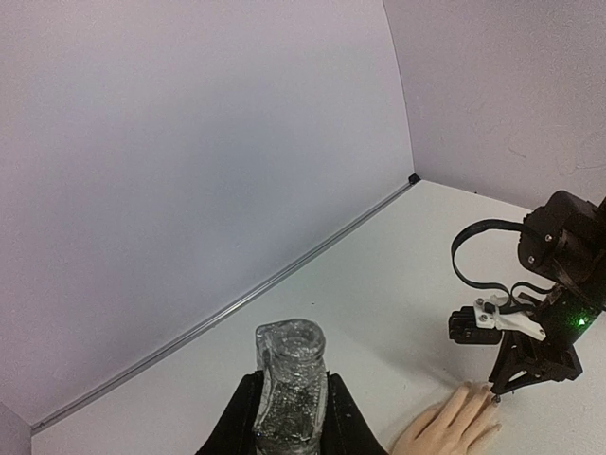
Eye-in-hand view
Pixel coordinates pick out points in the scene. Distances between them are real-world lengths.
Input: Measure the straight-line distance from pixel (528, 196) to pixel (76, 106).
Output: 88.4 cm
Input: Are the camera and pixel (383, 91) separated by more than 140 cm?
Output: nope
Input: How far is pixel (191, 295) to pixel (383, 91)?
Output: 62.7 cm
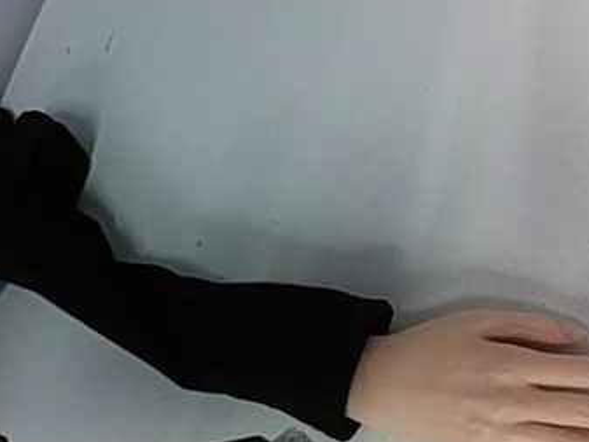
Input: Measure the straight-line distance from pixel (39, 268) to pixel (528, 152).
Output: 36.2 cm
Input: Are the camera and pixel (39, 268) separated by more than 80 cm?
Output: nope
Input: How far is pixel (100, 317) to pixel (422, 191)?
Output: 23.8 cm
